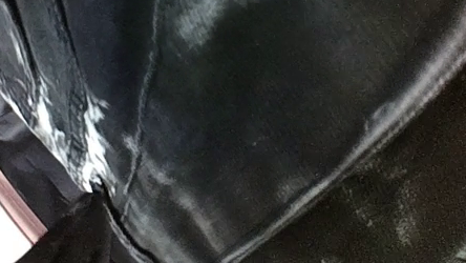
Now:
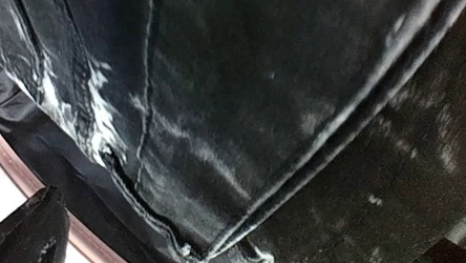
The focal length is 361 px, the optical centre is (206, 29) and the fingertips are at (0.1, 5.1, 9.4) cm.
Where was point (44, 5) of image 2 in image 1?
[46, 35]
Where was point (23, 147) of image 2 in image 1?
[10, 167]
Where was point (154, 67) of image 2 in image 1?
[147, 116]
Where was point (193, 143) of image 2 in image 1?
[175, 192]
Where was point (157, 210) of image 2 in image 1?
[141, 244]
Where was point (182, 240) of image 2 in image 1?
out of view
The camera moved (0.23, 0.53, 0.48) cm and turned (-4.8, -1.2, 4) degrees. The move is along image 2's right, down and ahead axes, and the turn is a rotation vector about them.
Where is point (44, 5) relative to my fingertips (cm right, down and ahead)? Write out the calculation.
Same point in image 1: (46, 35)
Lens distortion: too large to triangulate
Depth by eye ≈ 11.7 cm
Right of the camera ≈ -5.6 cm
Down from the camera ≈ -0.8 cm
Offset = (right, down, depth) - fingertips = (-5.6, -0.8, 11.7) - (0.1, 5.1, 9.4) = (-5.7, -5.9, 2.3) cm
Would the fingertips close on that exact spot? no
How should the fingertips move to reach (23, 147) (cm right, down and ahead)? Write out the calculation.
Same point in image 1: (10, 167)
Lens distortion: too large to triangulate
Depth by eye ≈ 29.1 cm
Right of the camera ≈ -16.8 cm
Down from the camera ≈ 10.8 cm
Offset = (right, down, depth) - fingertips = (-16.8, 10.8, 29.1) - (0.1, 5.1, 9.4) = (-16.9, 5.7, 19.7) cm
Would the fingertips close on that exact spot? no
